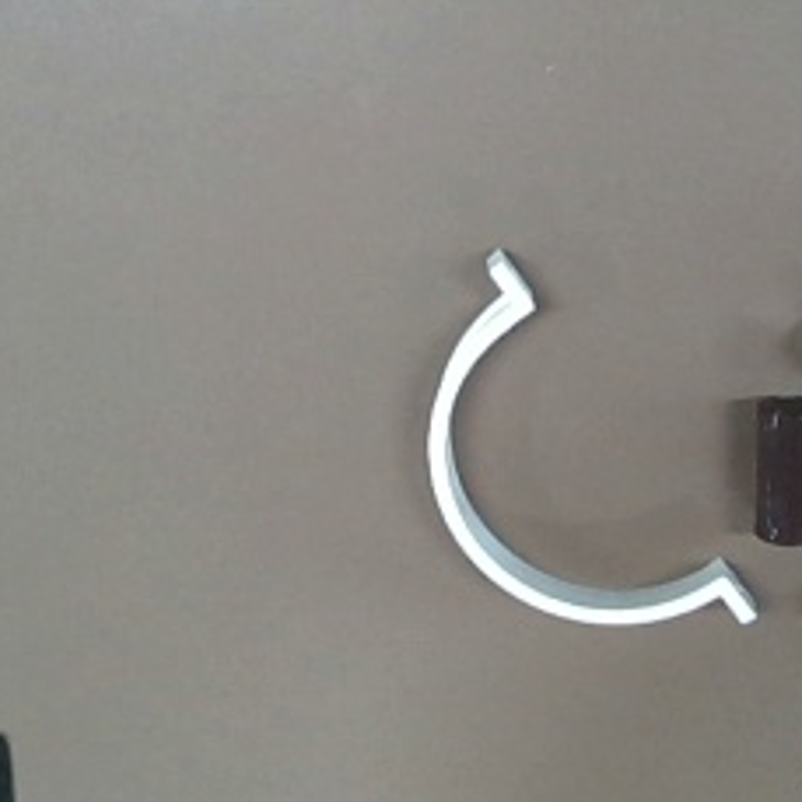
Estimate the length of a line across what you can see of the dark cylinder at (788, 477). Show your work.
True span ≈ 6.5 cm
Edges: (787, 544), (791, 397)
Span in the image = √((791 - 787)² + (544 - 397)²) = 147 px
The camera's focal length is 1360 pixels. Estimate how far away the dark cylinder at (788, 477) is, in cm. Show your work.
Distance = focal length × true span / span in the image = 1360 × 6.5 / 147 = 60.1 cm
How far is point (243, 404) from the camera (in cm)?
62.7
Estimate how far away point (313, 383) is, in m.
0.623
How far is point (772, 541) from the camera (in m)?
0.597
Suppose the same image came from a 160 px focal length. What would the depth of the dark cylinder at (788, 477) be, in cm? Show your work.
Distance = focal length × true span / span in the image = 160 × 6.5 / 147 = 7.1 cm
